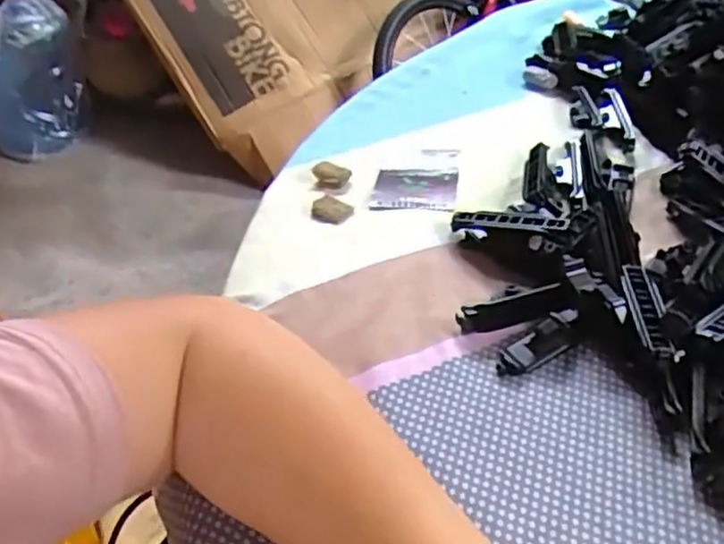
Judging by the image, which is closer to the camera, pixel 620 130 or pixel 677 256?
pixel 677 256

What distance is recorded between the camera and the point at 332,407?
317 millimetres

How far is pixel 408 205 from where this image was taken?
0.515 metres

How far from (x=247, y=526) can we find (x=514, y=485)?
128 mm

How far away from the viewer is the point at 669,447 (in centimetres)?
35.4

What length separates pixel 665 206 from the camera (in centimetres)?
50.6

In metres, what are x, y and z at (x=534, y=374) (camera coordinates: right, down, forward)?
(0.097, 0.058, 0.393)

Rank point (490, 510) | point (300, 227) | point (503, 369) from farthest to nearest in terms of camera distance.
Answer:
1. point (300, 227)
2. point (503, 369)
3. point (490, 510)

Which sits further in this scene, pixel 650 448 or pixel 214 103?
pixel 214 103

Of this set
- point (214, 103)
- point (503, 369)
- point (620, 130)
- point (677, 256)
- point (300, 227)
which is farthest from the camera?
point (214, 103)

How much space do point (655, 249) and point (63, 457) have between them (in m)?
0.381

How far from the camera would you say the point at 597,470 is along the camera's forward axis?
344 millimetres

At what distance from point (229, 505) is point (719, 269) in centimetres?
29.7

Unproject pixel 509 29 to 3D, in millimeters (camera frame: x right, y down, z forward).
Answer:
(156, -255, 738)

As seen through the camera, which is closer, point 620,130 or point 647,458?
point 647,458

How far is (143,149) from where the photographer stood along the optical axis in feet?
8.877

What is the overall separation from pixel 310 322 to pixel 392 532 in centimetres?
14.7

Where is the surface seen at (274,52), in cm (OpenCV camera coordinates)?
(-28.6, -71.9, 229.3)

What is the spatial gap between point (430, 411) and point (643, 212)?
25.1 centimetres

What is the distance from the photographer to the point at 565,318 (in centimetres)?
40.0

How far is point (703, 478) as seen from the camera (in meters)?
0.333

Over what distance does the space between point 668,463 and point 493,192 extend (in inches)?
9.26

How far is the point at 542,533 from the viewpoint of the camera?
0.319 meters
